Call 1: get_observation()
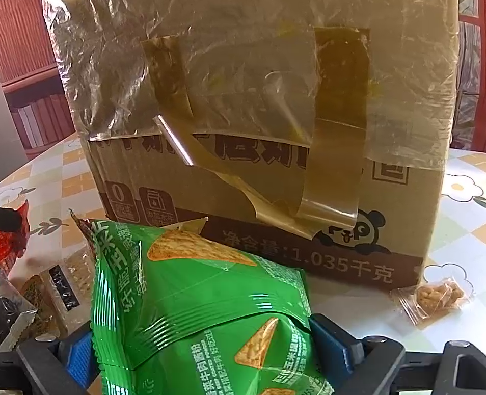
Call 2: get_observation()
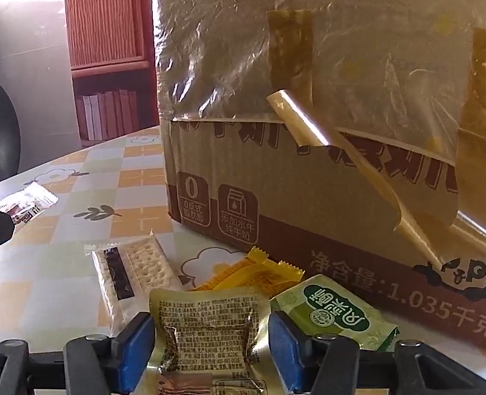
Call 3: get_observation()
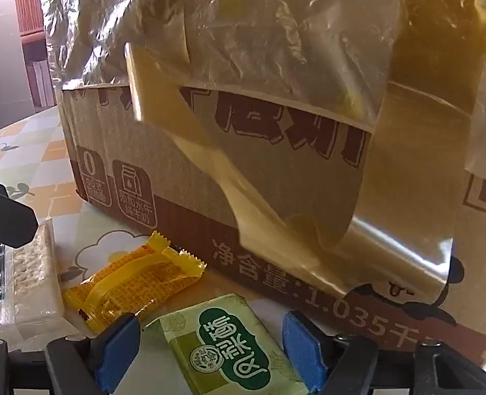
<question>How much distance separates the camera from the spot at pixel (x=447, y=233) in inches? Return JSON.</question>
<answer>{"estimate_in": 3.4}</answer>
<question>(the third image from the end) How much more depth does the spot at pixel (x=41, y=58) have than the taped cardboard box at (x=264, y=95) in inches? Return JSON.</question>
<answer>{"estimate_in": 18.7}</answer>
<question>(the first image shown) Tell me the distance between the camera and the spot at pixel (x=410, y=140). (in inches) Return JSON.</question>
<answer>{"estimate_in": 7.5}</answer>
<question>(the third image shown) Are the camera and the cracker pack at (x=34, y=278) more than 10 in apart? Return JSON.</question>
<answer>{"estimate": false}</answer>
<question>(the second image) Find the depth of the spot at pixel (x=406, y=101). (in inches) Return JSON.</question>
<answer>{"estimate_in": 7.0}</answer>
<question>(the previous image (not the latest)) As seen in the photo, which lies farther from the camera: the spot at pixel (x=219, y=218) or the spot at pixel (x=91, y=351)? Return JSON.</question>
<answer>{"estimate": "spot at pixel (x=219, y=218)"}</answer>
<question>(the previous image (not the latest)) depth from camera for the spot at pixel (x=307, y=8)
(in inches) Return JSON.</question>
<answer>{"estimate_in": 7.6}</answer>
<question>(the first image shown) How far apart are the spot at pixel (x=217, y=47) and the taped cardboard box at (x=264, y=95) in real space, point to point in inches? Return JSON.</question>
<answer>{"estimate_in": 1.6}</answer>
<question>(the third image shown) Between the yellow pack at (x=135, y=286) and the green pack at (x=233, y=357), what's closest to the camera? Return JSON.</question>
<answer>{"estimate": "green pack"}</answer>
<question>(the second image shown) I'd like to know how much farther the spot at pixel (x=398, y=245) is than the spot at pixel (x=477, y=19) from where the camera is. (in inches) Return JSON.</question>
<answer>{"estimate_in": 2.7}</answer>
